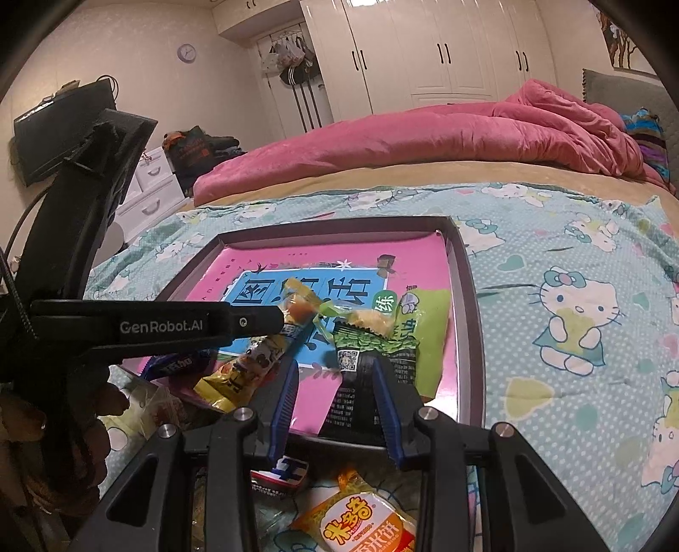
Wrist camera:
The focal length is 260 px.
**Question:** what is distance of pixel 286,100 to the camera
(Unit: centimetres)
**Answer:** Maybe 254.2 centimetres.

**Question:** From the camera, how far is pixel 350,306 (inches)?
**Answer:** 8.4 inches or so.

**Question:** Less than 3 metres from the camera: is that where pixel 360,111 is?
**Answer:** yes

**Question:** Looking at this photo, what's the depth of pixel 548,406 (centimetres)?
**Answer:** I'd estimate 10.9 centimetres.

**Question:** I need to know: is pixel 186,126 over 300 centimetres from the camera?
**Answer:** no

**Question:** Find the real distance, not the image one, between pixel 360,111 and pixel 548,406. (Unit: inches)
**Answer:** About 105.4 inches.

